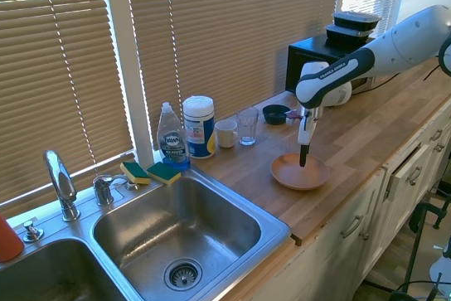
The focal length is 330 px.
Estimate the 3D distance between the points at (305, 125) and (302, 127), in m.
0.012
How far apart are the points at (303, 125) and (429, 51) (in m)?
0.401
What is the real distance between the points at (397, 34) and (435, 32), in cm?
7.9
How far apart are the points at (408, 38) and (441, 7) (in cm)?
8.4
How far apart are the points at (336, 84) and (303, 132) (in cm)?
21.1
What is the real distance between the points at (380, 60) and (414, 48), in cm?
7.9
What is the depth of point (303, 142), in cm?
105.1
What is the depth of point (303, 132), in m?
1.046
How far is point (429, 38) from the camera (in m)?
0.716
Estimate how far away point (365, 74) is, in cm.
83.3
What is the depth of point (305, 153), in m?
1.115
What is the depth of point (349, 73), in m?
0.844
